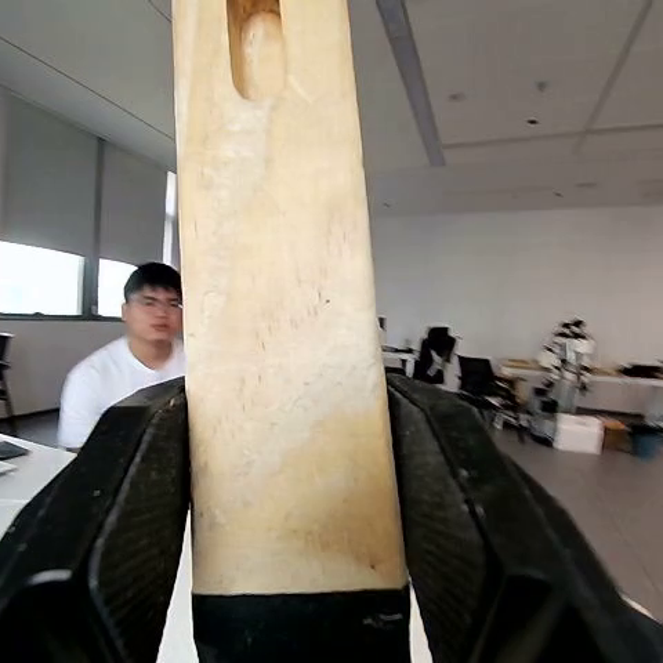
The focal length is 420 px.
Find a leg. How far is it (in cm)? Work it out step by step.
Pixel: (276, 206)
Edges: (185, 335), (376, 328)
Size in pixels = sqrt((376 - 185)**2 + (335 - 328)**2) = 191 px
True size ~ 3.6 cm
Depth = focal length * true size / size in pixels = 420 * 3.6 / 191 = 7.9 cm
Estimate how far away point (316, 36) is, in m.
0.08
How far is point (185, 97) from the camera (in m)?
0.09
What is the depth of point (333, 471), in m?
0.07
